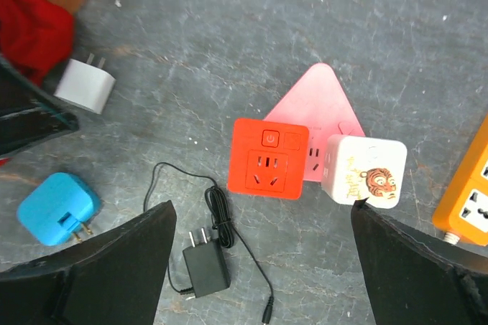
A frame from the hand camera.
1. Which way, left or right, is the wrong direction to pan the camera to centre the white charger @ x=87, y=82?
right
2. Horizontally speaking, is the red cube socket @ x=269, y=143 between the white charger and the right edge of the image?
yes
3. A bar sliding in from the right side of the image would reach which one last, the pink triangular socket @ x=313, y=107 or the black plug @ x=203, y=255?
the black plug
4. With image rows numbered from the top starting at zero, is the row number of the white charger smaller than that of the black plug?
yes
